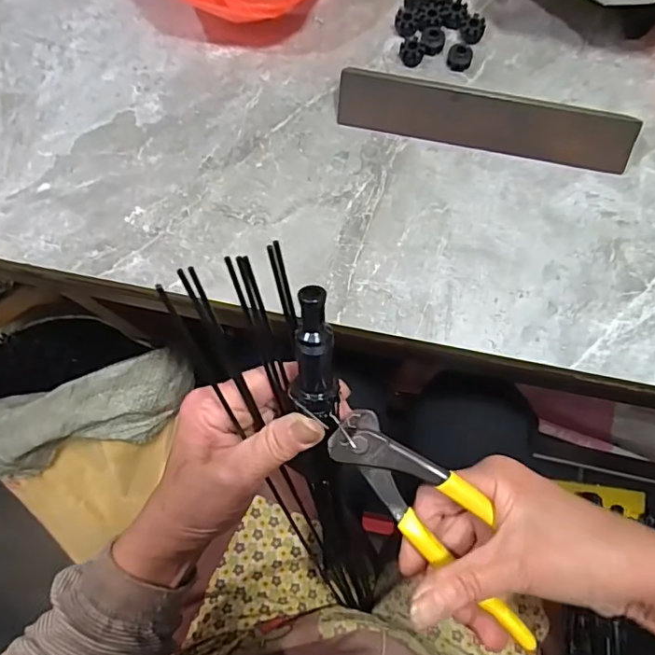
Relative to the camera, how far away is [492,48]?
0.441m

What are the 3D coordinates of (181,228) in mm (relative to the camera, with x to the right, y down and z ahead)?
(-109, -73, 407)

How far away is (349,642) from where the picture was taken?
40.1cm

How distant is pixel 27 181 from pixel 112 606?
32.1 cm

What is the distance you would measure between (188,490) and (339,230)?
21.4 cm

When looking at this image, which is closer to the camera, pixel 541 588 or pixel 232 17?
pixel 541 588

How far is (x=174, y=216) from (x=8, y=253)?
0.421 feet

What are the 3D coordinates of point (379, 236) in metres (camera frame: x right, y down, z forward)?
(0.039, -0.066, 0.396)

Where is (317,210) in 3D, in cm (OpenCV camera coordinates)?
(-0.7, -8.6, 40.5)

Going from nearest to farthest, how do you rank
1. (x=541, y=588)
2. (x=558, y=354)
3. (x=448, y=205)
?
(x=541, y=588) → (x=558, y=354) → (x=448, y=205)

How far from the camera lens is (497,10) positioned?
0.451 m

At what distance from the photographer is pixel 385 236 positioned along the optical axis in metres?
0.396

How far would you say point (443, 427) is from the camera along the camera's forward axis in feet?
1.860

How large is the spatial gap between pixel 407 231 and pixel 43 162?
0.947 feet

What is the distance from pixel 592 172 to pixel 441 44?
157 millimetres

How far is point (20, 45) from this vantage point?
1.533 feet

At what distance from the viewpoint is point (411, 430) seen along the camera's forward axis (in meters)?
0.564

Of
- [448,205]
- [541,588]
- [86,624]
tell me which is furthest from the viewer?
[448,205]

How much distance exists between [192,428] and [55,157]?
272mm

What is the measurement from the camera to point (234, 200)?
16.20 inches

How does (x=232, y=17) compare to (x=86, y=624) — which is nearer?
(x=86, y=624)

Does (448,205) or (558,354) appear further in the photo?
(448,205)

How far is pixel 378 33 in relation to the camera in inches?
17.77
